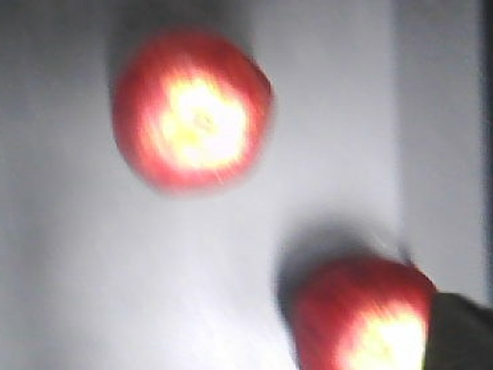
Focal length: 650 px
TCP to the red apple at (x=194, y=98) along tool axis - 6.2 in
